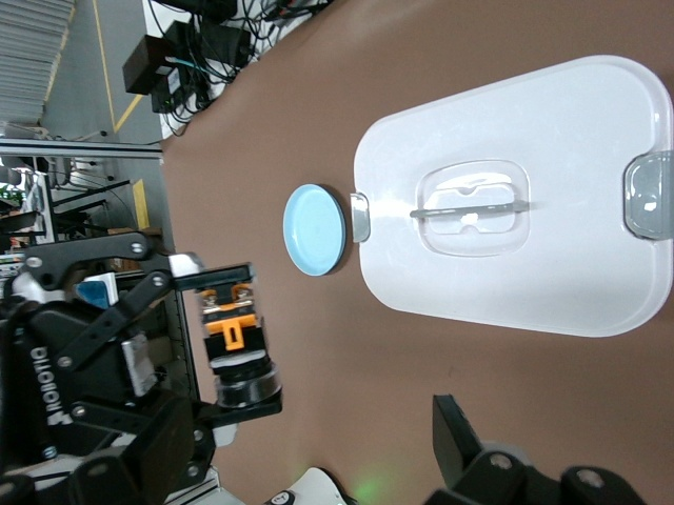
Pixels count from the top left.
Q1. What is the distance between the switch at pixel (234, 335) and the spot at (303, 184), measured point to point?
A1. 69.8 cm.

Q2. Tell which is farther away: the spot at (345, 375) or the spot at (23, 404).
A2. The spot at (345, 375).

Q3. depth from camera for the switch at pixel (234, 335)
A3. 17.1 cm.

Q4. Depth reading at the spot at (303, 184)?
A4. 84.5 cm.

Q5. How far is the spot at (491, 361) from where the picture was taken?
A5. 57.8 cm.

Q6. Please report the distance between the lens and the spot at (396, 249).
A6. 49.7 cm.

